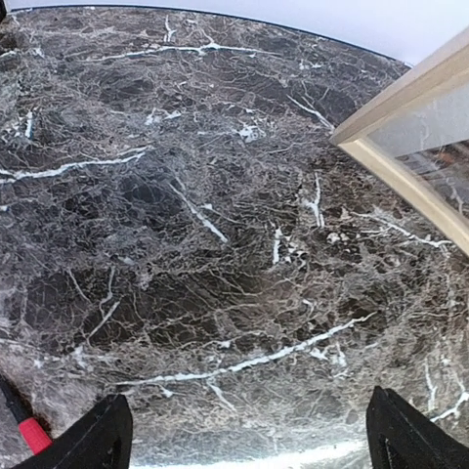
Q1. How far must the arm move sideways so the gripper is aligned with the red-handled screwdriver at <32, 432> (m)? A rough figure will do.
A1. 0.18 to the left

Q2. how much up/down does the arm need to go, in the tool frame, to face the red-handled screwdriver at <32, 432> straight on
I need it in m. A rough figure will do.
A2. 0.16 down

